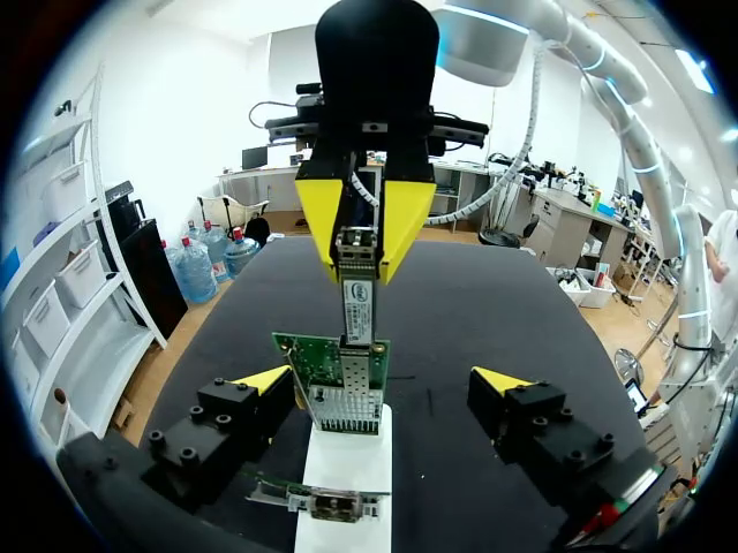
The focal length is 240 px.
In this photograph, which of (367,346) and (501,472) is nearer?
(367,346)

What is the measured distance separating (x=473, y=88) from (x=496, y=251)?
8.875 feet

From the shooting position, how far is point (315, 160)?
130mm

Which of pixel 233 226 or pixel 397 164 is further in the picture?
pixel 233 226

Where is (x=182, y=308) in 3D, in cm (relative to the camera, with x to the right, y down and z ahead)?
(-139.3, 18.7, 128.3)

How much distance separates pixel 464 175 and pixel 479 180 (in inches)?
7.54

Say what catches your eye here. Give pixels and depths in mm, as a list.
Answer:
- optical module (359,301): 110 mm
- green network card (341,371): 136 mm

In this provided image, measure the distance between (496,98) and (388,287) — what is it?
3.009 metres

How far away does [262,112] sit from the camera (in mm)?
2166

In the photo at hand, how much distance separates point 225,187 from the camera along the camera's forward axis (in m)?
2.162

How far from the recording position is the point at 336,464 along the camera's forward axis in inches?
6.96

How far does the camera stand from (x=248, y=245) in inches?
52.98

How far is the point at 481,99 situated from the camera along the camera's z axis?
6.716 ft

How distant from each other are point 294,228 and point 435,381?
258.0cm

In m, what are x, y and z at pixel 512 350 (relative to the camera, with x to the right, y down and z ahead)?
(0.190, 0.099, 0.302)

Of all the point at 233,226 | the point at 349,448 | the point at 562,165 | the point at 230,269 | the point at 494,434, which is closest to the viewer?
the point at 494,434

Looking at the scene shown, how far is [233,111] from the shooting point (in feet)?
6.201

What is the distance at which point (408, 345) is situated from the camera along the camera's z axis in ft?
1.031
